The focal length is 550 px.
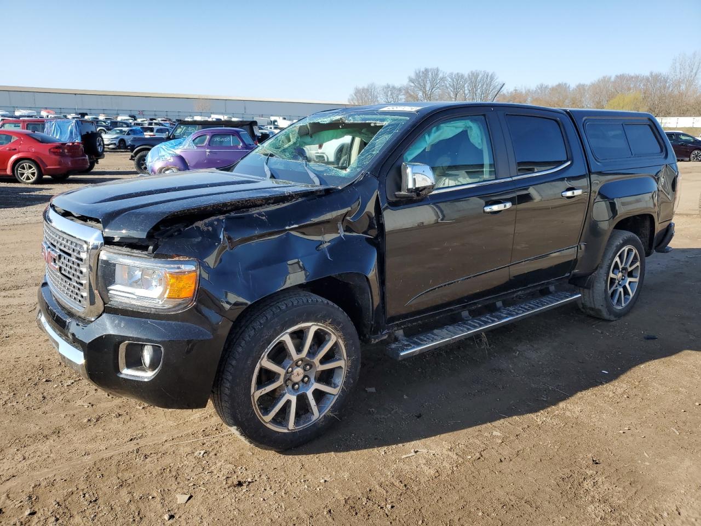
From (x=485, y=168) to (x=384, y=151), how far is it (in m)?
0.92

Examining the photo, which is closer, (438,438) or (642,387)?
(438,438)

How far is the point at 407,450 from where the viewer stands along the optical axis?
3.25 metres

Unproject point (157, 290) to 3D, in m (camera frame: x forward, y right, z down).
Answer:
(2.74, -0.95, 0.14)

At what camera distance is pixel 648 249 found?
5.88 m

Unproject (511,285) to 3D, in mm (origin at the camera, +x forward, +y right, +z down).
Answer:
(4426, 1287, 181)

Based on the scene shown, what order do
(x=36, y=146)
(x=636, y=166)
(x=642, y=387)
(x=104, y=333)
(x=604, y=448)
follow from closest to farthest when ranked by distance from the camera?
(x=104, y=333), (x=604, y=448), (x=642, y=387), (x=636, y=166), (x=36, y=146)

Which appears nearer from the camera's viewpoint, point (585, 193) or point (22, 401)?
point (22, 401)

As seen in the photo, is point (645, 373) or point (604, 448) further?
point (645, 373)

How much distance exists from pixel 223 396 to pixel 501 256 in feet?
7.69

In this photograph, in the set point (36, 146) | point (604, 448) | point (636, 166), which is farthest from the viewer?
point (36, 146)

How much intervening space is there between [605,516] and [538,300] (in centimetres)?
230

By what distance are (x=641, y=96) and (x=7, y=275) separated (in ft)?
293

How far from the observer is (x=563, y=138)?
4.79 metres

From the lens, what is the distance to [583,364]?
450cm

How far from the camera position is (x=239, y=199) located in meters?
3.04

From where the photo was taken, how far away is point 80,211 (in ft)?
9.96

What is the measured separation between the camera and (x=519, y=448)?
3305 millimetres

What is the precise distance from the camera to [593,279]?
5262 mm

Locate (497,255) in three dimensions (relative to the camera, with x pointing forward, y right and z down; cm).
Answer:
(417, 110, -6)

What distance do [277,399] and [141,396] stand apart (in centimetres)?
72

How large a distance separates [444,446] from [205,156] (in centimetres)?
1304

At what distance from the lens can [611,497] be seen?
9.48 ft
